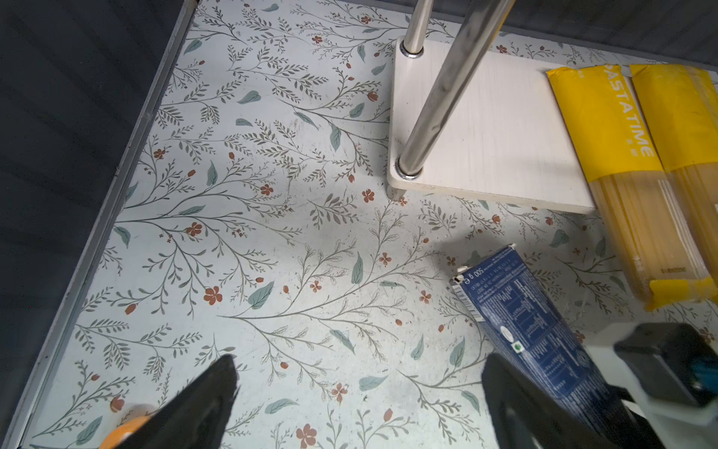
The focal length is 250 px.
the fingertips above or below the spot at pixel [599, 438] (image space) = above
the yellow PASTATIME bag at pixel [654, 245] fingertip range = 13.1 inches
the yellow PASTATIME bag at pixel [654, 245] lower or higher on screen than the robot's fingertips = higher
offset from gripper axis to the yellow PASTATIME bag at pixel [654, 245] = right: 11.6 inches; down: 1.6 inches
